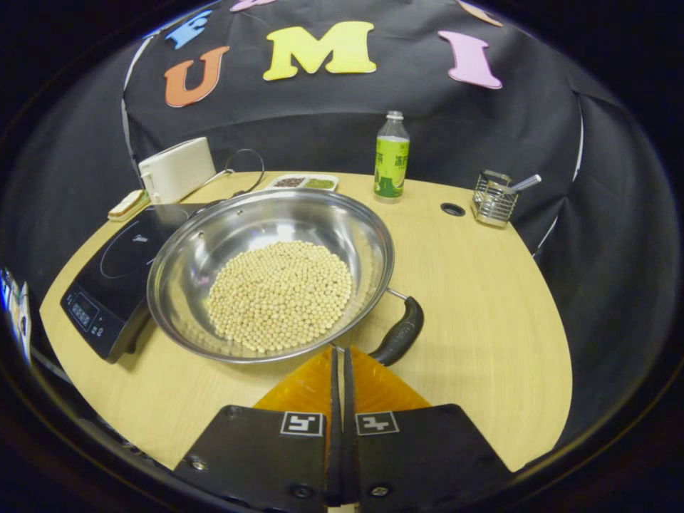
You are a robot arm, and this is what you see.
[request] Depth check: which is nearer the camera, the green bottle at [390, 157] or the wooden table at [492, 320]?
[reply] The wooden table is closest.
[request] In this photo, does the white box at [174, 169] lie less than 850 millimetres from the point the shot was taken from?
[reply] yes
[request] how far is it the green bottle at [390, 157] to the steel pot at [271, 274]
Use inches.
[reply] Roughly 12.4 inches.
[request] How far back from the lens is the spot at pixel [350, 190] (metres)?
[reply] The depth is 0.509 metres.
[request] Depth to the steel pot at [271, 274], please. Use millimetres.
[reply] 271 millimetres.
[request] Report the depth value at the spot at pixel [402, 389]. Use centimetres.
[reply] About 9.1 centimetres.
